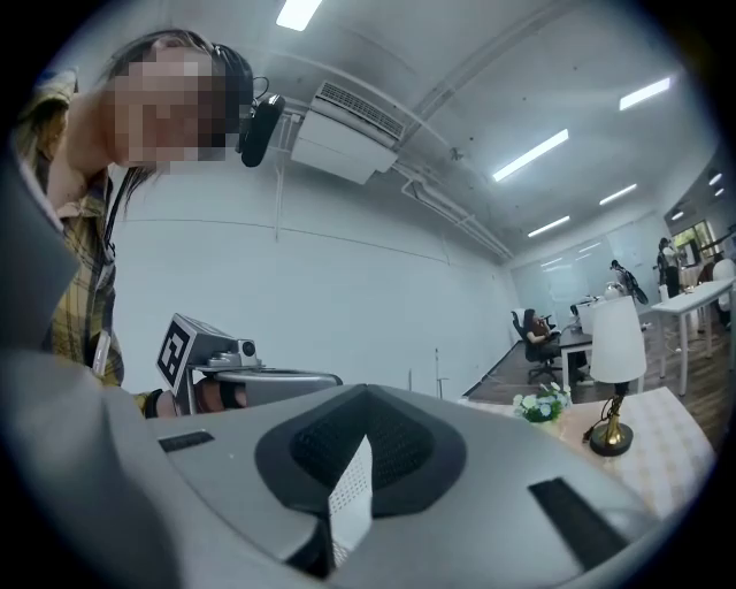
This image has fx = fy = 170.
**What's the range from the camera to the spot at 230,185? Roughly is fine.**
It's roughly 1.1 meters from the lens.

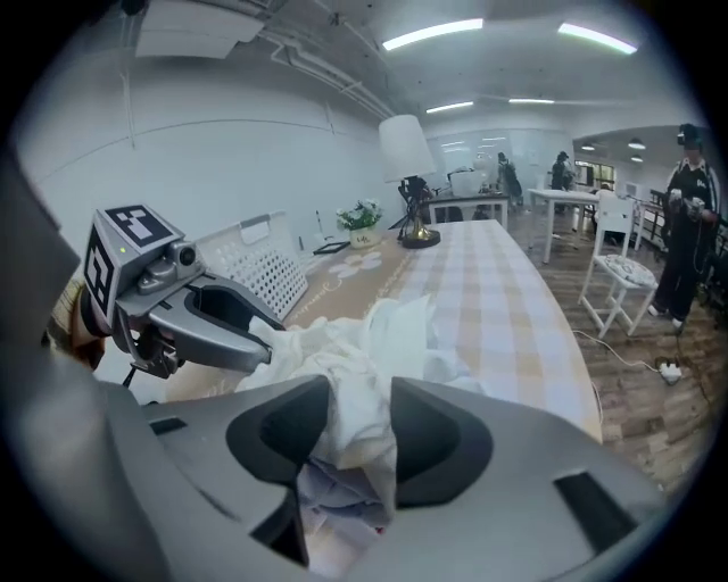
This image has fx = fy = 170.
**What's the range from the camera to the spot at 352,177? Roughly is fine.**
It's roughly 2.6 meters from the lens.

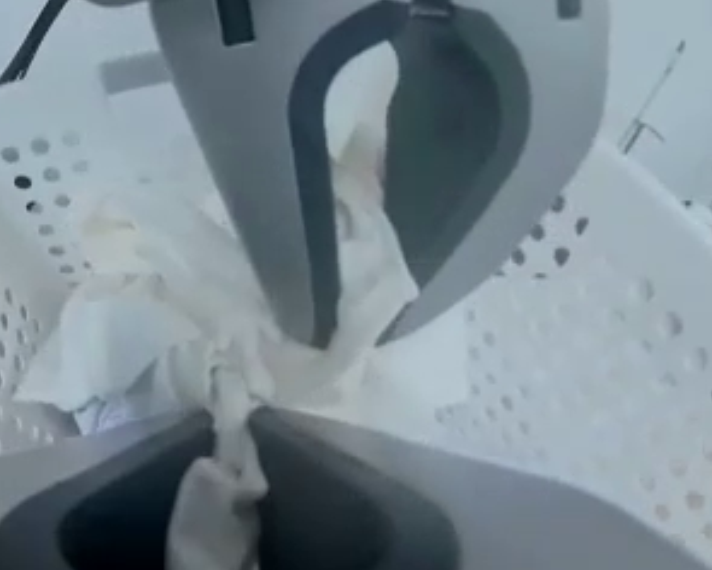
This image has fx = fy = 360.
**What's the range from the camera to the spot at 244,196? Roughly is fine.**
It's roughly 0.1 meters from the lens.

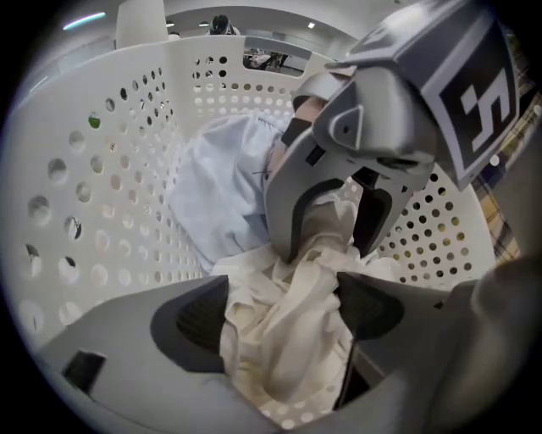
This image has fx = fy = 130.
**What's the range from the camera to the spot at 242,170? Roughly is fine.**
It's roughly 0.1 meters from the lens.

